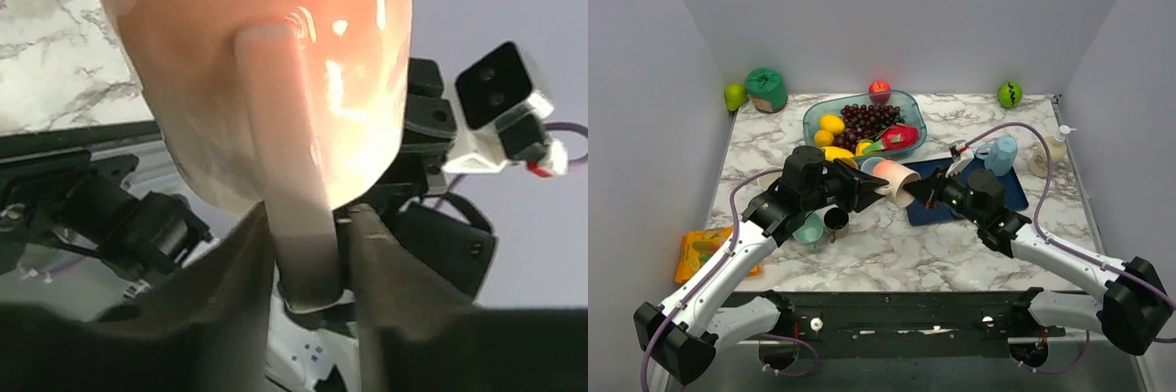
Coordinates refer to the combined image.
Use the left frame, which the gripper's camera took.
The axial distance from the jaws to the pink mug at (252, 22) is 13 millimetres.
Relative to the jaws, the side-to-side position of the pink mug at (252, 22) is 12 millimetres to the left.
